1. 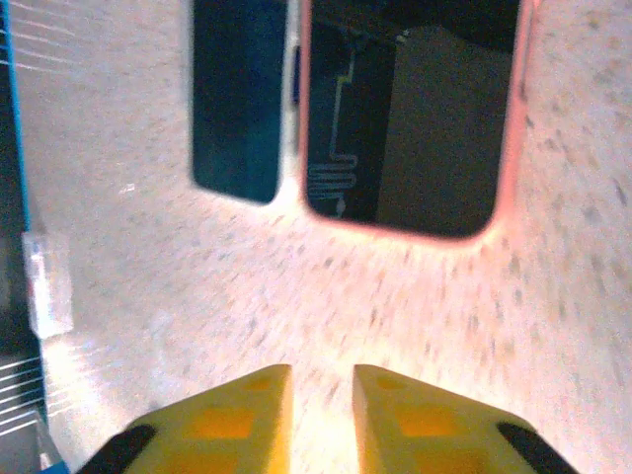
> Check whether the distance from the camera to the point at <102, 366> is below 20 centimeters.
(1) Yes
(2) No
2
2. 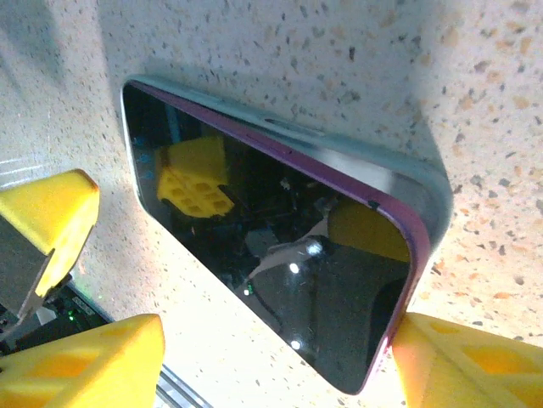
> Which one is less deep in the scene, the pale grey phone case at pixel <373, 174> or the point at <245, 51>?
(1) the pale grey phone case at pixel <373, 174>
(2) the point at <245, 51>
1
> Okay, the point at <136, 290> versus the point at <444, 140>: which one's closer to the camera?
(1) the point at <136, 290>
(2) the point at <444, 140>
2
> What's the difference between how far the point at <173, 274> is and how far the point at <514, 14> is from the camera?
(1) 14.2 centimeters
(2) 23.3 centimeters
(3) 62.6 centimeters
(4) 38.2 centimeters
1
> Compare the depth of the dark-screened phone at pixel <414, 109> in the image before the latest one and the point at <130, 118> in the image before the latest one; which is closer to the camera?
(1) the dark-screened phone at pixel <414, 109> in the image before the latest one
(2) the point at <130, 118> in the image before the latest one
1
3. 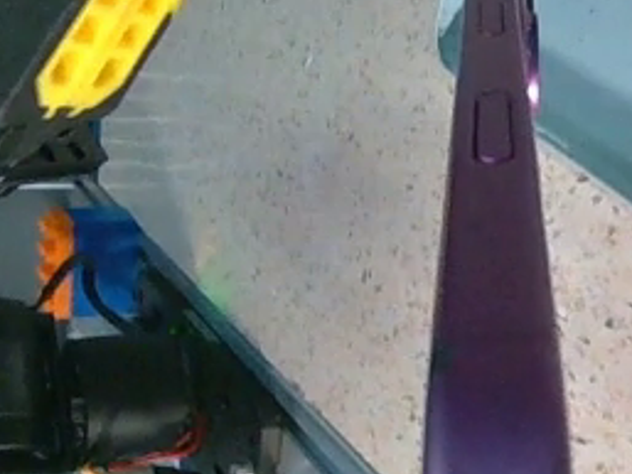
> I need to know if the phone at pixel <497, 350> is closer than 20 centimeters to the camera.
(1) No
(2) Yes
2
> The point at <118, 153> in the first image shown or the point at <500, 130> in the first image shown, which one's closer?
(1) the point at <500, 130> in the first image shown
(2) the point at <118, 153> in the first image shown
1
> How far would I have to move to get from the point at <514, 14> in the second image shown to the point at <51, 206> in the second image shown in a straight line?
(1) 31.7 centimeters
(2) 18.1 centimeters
2
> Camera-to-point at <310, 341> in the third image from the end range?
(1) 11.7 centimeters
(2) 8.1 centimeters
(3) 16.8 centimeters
3
